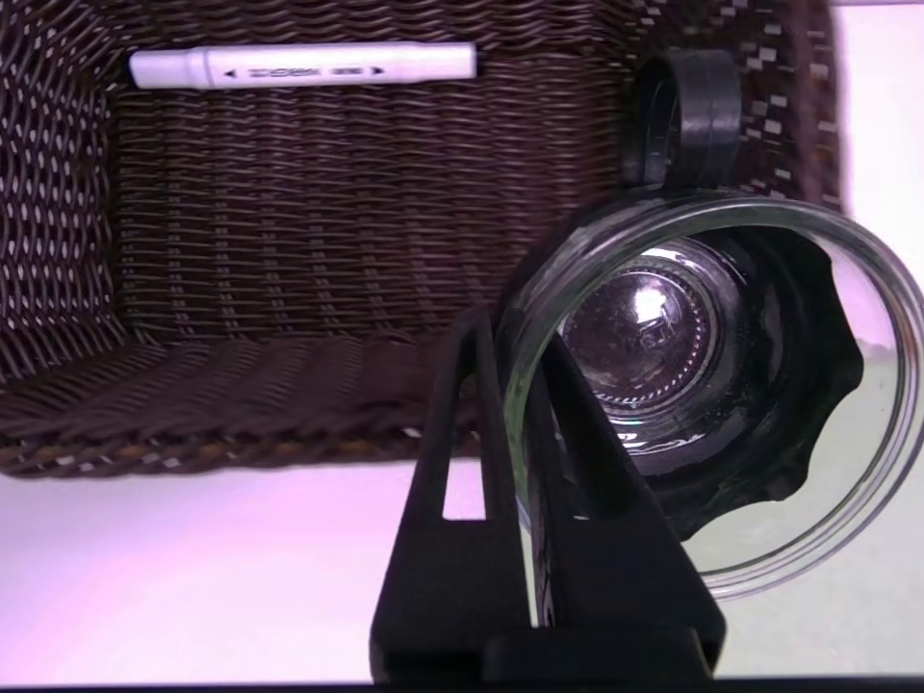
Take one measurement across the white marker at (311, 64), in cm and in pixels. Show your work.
True size ≈ 15.2 cm
Edge pixels: (130, 70), (476, 60)
Apparent size = √((476 - 130)² + (70 - 60)²) = 346 px
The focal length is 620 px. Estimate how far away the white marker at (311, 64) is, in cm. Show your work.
Depth = focal length · true size / apparent size = 620 · 15.2 / 346 = 27.2 cm
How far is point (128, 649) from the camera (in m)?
0.270
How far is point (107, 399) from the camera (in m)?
0.204
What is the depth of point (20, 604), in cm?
27.1
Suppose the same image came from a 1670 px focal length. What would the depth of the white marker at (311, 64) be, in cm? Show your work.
Depth = focal length · true size / apparent size = 1670 · 15.2 / 346 = 73.4 cm
